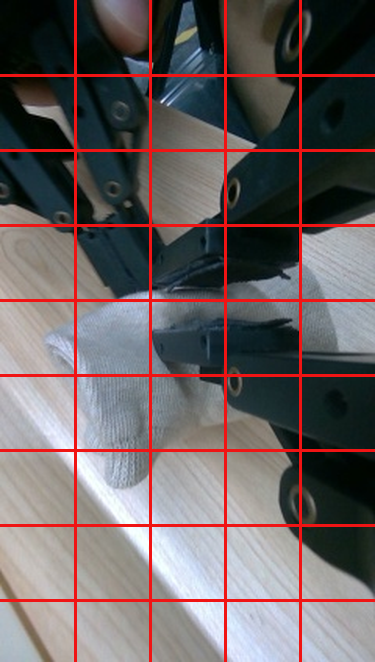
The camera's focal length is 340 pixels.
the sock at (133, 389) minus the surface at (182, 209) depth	-0.08 m
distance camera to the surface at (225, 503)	0.12 m
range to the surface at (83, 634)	0.12 m
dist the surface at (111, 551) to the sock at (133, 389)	0.08 m
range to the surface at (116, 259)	0.12 m
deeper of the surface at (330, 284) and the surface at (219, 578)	The surface at (330, 284)
